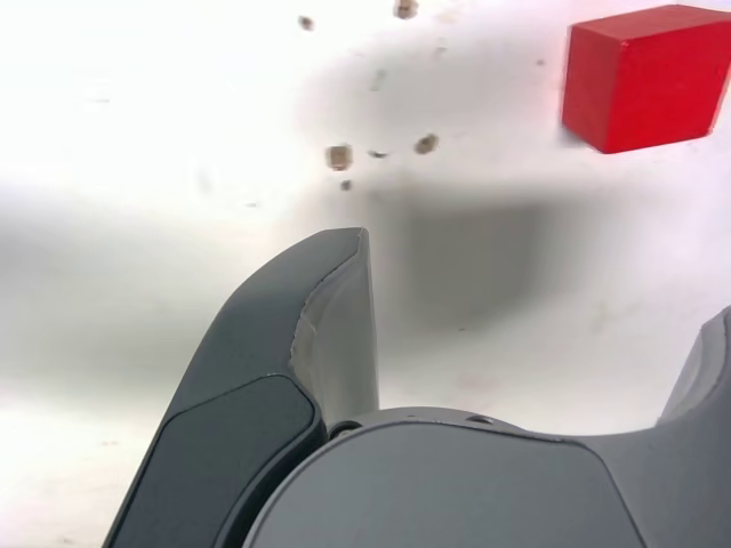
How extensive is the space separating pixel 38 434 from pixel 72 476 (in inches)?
2.24

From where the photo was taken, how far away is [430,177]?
0.211 m

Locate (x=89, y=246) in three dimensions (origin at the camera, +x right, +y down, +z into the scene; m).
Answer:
(-0.138, -0.014, 0.224)

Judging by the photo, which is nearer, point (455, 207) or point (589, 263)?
point (455, 207)

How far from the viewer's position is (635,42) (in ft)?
0.472

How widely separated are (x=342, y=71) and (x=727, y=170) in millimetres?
193

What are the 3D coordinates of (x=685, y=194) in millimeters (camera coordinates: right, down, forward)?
(164, -41, 224)

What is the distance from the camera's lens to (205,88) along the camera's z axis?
18.2 cm

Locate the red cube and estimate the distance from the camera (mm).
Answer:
[645, 77], 150 mm

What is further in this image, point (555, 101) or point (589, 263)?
point (589, 263)

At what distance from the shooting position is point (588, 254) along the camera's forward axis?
0.797 ft

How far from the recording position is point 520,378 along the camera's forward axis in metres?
0.302

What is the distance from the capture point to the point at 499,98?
0.191 metres

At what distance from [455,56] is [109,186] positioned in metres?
0.164

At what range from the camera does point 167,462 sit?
0.210 feet

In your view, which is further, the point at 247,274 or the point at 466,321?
the point at 466,321

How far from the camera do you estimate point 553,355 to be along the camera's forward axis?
0.953 feet

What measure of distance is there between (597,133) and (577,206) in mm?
61
